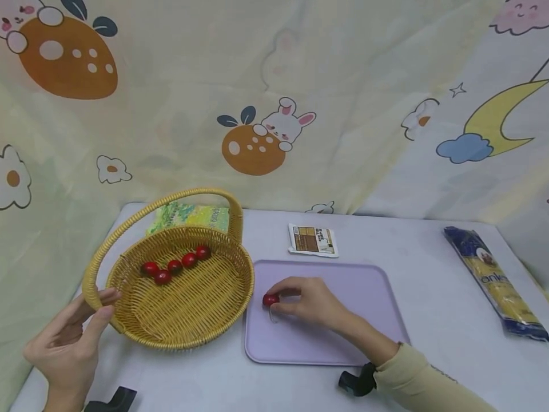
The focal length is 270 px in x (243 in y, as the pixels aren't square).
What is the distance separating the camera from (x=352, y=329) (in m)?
0.408

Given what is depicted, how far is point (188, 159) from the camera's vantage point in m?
0.567

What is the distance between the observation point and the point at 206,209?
26.21 inches

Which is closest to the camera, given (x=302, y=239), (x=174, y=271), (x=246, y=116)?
(x=246, y=116)

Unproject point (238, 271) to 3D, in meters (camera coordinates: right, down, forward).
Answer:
(-0.078, 0.153, 0.563)

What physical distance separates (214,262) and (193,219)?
0.435ft

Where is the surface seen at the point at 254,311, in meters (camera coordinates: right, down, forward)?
(-0.040, 0.227, 0.516)

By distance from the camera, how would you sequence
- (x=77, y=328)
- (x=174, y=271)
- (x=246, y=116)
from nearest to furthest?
(x=77, y=328) → (x=246, y=116) → (x=174, y=271)

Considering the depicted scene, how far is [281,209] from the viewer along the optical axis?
71.5cm

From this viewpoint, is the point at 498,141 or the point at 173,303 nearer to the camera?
the point at 173,303

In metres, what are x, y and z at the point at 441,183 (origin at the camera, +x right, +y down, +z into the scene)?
(0.395, -0.059, 0.653)

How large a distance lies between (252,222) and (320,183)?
203 mm

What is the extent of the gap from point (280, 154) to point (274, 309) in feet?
1.079

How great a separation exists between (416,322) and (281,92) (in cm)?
53.7

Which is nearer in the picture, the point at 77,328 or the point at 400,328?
the point at 77,328

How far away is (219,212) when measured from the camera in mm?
663

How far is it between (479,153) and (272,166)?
1.419 ft

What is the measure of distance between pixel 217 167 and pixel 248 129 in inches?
5.17

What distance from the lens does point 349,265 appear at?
0.617 m

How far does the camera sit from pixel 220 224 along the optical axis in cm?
64.0

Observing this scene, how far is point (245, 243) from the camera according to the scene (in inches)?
24.47

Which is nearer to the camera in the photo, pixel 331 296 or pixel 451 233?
pixel 331 296

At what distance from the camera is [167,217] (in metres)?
0.635
